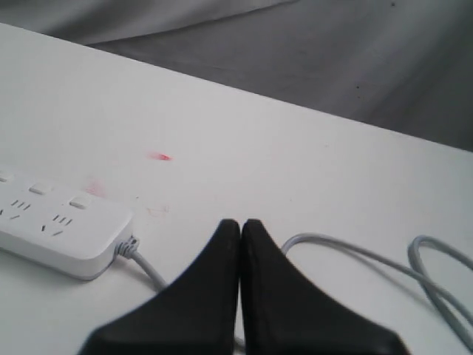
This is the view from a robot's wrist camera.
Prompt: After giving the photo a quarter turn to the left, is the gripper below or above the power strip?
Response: above

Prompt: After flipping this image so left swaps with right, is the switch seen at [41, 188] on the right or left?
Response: right

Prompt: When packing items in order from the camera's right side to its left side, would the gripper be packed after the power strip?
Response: no

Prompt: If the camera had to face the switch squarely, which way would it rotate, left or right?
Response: left

